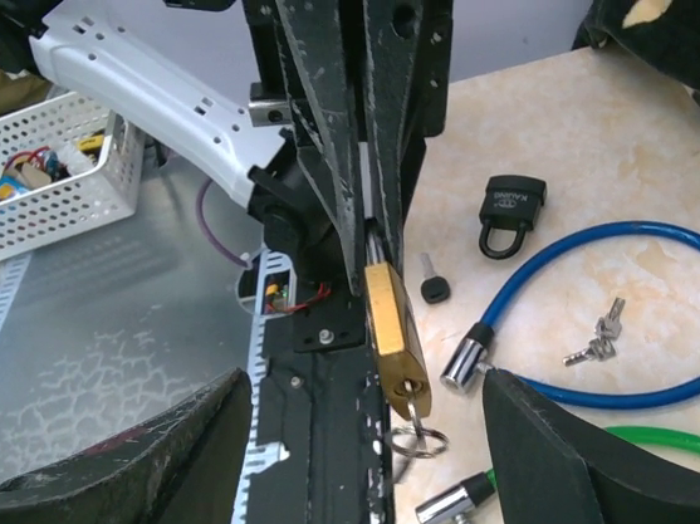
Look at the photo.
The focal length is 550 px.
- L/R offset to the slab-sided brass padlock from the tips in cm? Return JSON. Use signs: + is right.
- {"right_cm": 0.7}
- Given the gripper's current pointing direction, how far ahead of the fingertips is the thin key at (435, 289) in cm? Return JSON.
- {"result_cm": 25.9}
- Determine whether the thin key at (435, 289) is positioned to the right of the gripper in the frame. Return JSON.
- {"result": true}
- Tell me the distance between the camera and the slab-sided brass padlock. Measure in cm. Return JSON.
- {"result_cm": 13.2}
